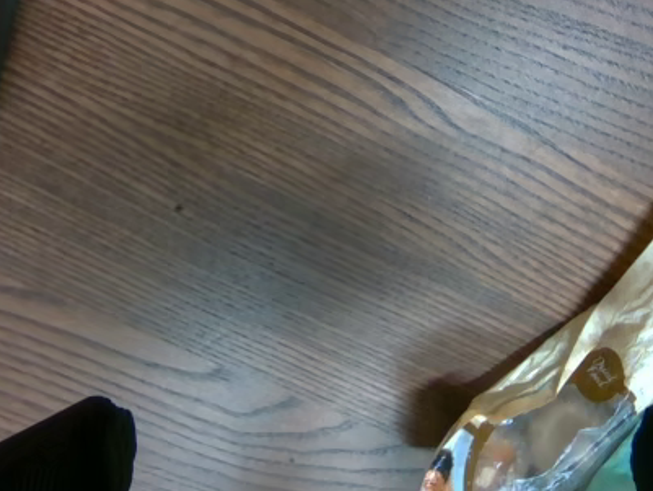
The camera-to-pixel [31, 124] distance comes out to 9 in.
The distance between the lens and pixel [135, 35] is 9 in.
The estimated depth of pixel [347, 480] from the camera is 11 in.
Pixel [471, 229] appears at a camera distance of 9 in.
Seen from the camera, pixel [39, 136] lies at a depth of 9 in.
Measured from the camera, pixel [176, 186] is 9 in away.
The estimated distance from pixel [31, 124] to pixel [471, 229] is 8 in.
